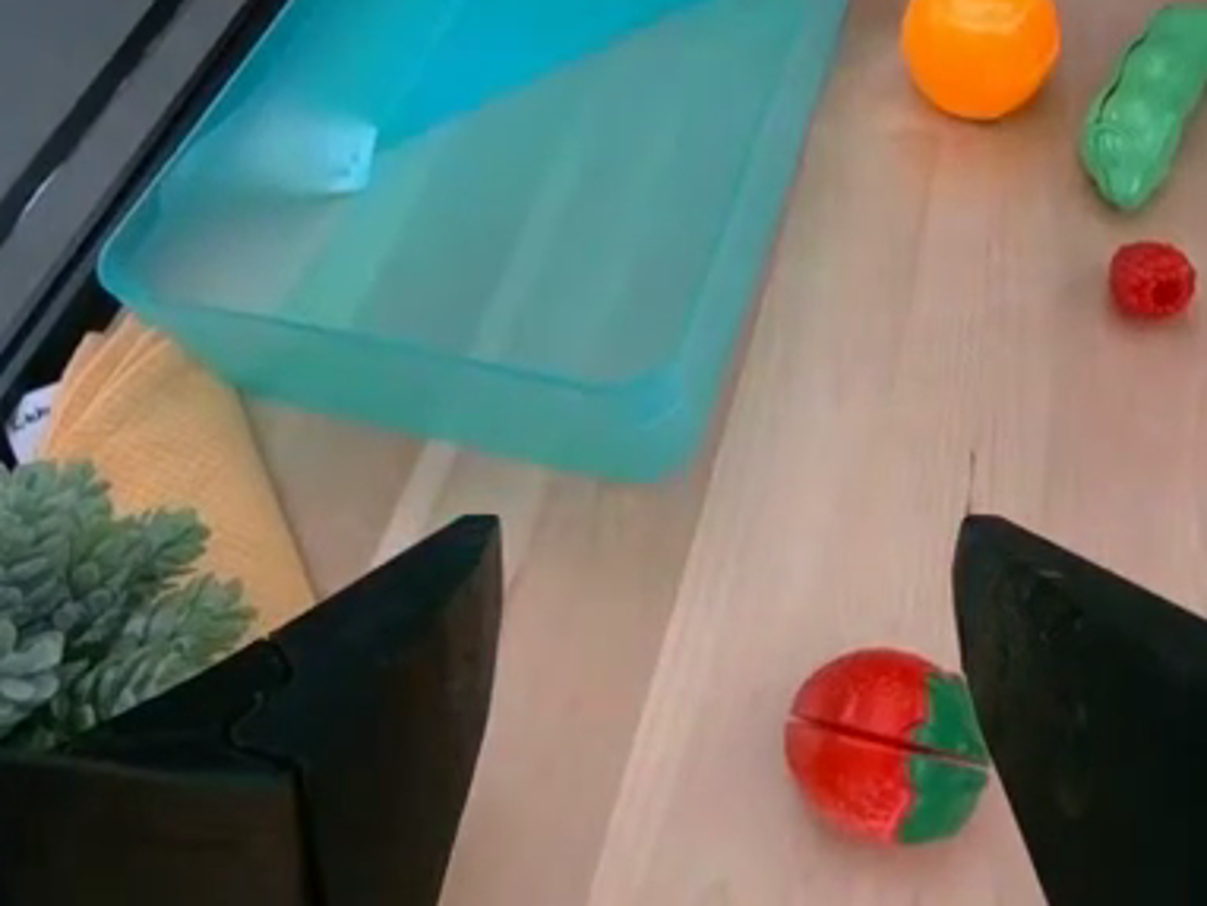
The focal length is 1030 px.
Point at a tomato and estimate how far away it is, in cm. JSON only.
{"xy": [889, 749], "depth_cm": 22.5}
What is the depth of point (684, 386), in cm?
27.0
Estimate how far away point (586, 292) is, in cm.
35.7
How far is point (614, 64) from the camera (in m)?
0.42
